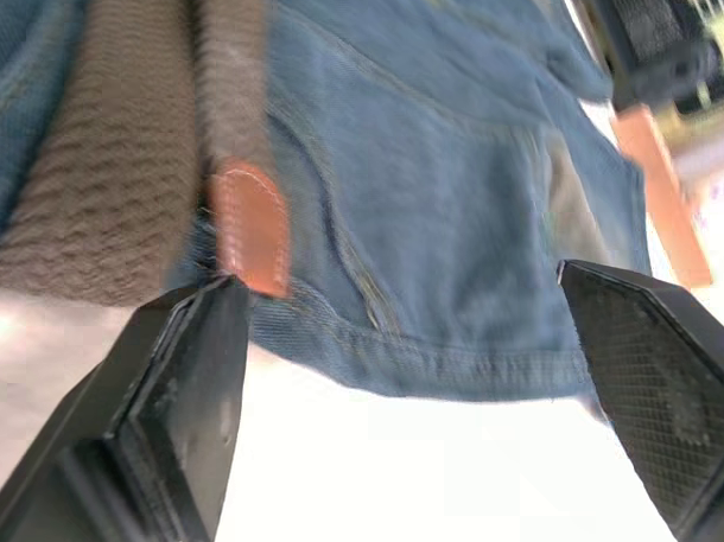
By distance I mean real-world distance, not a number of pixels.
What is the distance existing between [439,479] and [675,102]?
1.869 feet

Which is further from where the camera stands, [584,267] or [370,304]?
[370,304]

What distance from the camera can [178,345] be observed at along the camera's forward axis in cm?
6.6

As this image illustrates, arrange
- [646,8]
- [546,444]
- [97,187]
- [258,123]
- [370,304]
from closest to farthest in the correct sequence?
1. [97,187]
2. [258,123]
3. [370,304]
4. [546,444]
5. [646,8]

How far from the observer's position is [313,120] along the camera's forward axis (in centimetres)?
17.7

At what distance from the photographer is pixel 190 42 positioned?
0.129 m

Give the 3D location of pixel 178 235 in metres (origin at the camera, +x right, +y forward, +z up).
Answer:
(-0.040, 0.102, 0.008)

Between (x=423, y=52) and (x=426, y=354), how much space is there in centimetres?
17.6

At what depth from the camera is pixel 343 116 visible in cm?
19.5

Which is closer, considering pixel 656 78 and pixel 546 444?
pixel 546 444

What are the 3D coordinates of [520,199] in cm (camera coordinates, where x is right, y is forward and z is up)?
(8.7, 25.4, 3.9)

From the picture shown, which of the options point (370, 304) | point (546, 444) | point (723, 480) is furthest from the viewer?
point (546, 444)

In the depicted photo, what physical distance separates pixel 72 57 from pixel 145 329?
80 mm

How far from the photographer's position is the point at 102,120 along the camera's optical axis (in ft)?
0.321

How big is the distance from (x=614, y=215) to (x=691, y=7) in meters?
0.310

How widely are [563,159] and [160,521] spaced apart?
1.034 feet

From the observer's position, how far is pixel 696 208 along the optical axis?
1.630ft

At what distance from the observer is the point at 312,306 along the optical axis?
5.83 inches

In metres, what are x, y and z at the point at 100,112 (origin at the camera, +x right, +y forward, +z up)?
(-0.056, 0.099, 0.034)

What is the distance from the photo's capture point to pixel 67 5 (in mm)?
116

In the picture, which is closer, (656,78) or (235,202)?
(235,202)

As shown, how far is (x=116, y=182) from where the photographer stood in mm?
95
